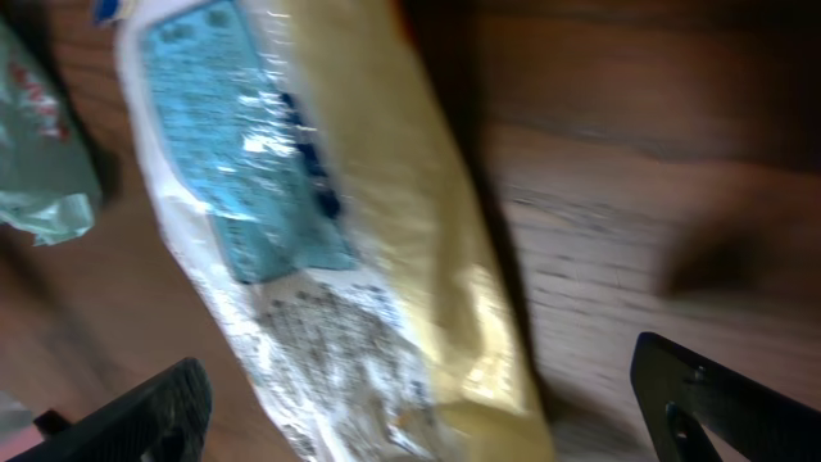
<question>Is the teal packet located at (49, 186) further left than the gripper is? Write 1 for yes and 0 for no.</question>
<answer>1</answer>
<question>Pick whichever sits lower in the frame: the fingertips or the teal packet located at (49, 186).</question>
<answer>the fingertips</answer>
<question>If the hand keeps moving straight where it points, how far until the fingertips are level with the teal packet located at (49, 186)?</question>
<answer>11 centimeters</answer>
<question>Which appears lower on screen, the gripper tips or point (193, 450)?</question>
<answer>point (193, 450)</answer>
